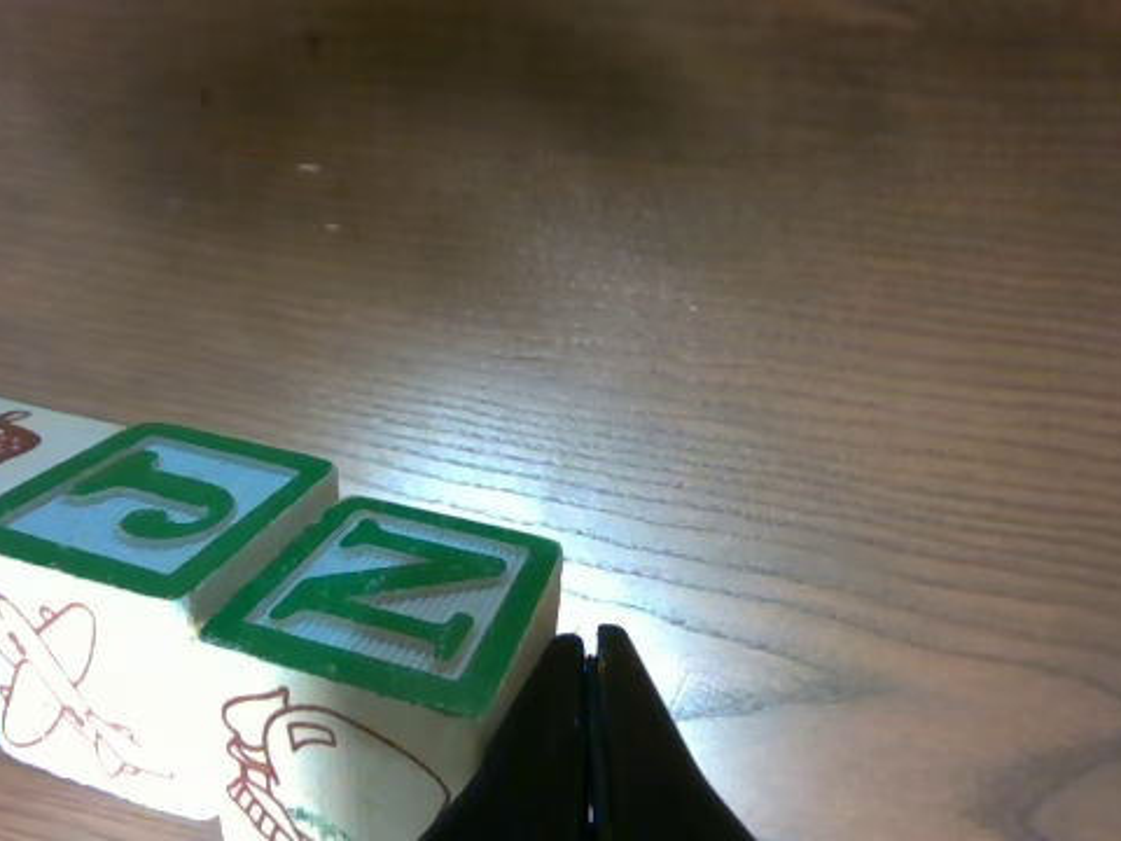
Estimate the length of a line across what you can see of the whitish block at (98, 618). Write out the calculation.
True size ≈ 4.7 cm
Endpoints: (42, 766), (172, 426)
Apparent size = sqrt((172 - 42)^2 + (766 - 426)^2) = 364 px
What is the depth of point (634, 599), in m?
0.23
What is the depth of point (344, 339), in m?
0.22
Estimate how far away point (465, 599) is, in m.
0.09
